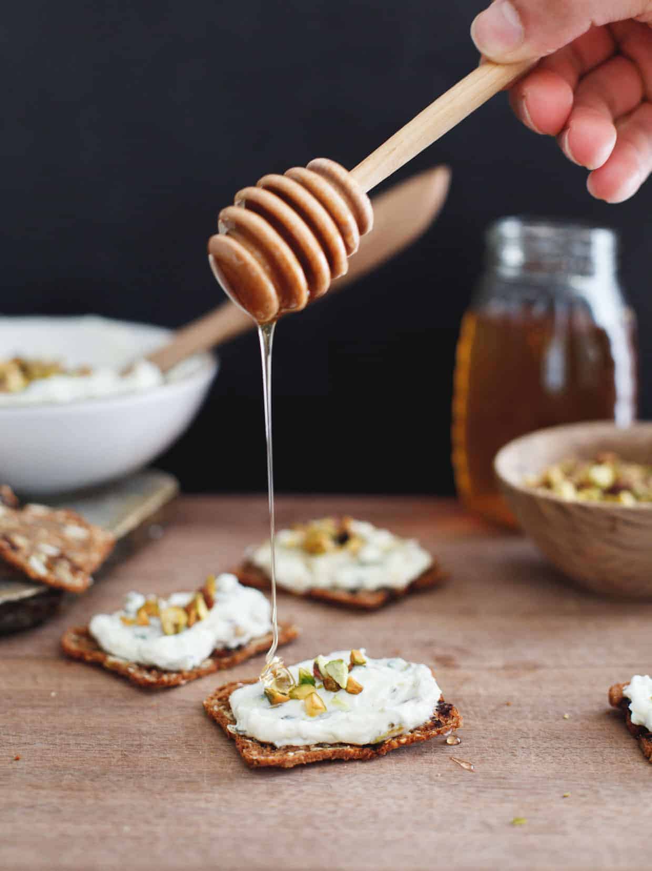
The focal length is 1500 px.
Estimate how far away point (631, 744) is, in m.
0.437
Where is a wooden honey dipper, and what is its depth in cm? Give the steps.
Pixel: (326, 210)
Endpoints: (224, 288), (530, 61)
Apparent span = √((530 - 224)² + (288 - 61)²) = 381 px
Physical span ≈ 10.6 cm
Depth = focal length · physical span / apparent span = 1500 · 10.6 / 381 = 41.7 cm
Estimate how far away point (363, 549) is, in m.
0.540
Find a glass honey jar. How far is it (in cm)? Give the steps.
Pixel: (538, 346)
Endpoints: (478, 510), (582, 225)
Apparent span = √((582 - 478)² + (510 - 225)²) = 303 px
Physical span ≈ 11.7 cm
Depth = focal length · physical span / apparent span = 1500 · 11.7 / 303 = 57.9 cm
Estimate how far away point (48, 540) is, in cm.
51.4
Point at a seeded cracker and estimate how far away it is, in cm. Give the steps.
Pixel: (321, 750)
Endpoints: (226, 734), (458, 727)
Apparent span = √((458 - 226)² + (734 - 727)²) = 232 px
Physical span ≈ 6.7 cm
Depth = focal length · physical span / apparent span = 1500 · 6.7 / 232 = 43.3 cm
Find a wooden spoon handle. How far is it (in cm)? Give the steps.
Pixel: (375, 250)
Endpoints: (158, 365), (448, 182)
Apparent span = √((448 - 158)² + (365 - 182)²) = 343 px
Physical span ≈ 13.1 cm
Depth = focal length · physical span / apparent span = 1500 · 13.1 / 343 = 57.3 cm
